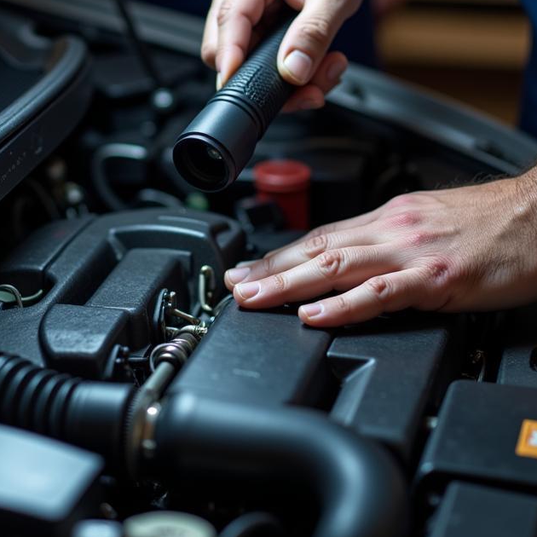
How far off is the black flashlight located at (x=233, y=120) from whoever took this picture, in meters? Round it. 0.91 m.
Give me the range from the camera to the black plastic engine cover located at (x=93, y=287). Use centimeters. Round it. 94 cm.
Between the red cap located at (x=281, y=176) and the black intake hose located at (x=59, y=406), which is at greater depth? The red cap.
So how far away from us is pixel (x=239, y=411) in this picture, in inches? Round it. 31 in.
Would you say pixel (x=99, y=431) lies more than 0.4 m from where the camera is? Yes.
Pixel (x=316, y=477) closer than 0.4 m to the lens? No.
